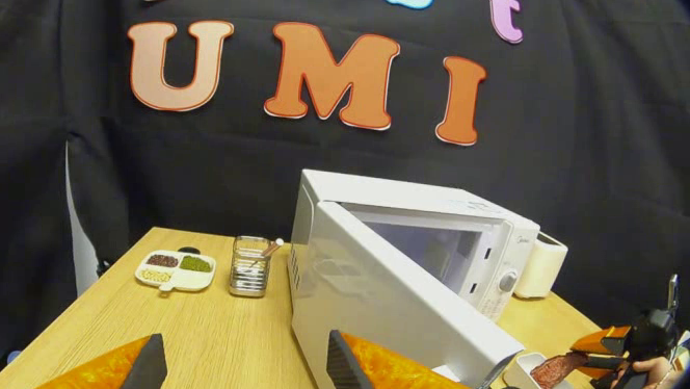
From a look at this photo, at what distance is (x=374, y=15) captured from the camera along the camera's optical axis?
2.900 feet

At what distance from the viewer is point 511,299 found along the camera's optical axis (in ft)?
2.287

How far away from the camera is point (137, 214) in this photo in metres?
0.979

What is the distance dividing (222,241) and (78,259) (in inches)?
25.08

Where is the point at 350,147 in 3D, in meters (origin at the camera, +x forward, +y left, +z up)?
(0.962, -0.020, 0.154)

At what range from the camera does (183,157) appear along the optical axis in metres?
0.893

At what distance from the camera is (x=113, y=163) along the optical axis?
915 mm

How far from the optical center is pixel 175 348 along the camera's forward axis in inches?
15.23

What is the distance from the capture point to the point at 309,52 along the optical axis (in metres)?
0.863

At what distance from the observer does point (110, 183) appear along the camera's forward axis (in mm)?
927

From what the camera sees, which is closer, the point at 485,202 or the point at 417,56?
the point at 485,202

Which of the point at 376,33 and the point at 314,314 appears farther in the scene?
the point at 376,33

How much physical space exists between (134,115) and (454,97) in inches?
39.84

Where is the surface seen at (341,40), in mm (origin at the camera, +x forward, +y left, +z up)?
(876, -20, 502)

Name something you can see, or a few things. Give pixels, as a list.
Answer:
- door (375, 306)

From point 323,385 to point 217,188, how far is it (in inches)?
29.00

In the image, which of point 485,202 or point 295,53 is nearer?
point 485,202

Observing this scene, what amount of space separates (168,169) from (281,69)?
0.482 m
